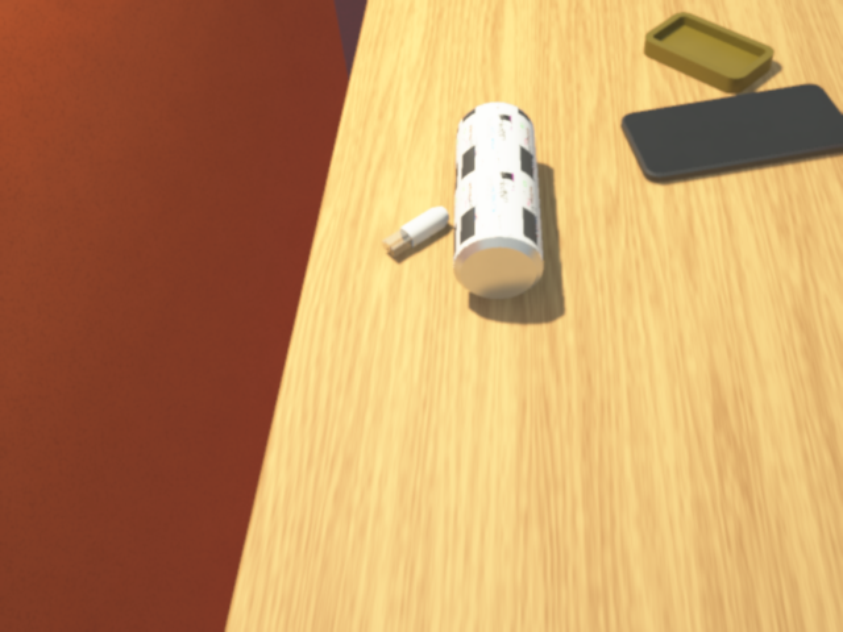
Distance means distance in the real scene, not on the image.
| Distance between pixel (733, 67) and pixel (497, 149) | 23.1 cm |
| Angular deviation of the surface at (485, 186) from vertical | 76 degrees |
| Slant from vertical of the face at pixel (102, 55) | 0 degrees |
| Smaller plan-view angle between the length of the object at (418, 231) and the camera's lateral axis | 38 degrees |
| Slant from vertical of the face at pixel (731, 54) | 89 degrees |
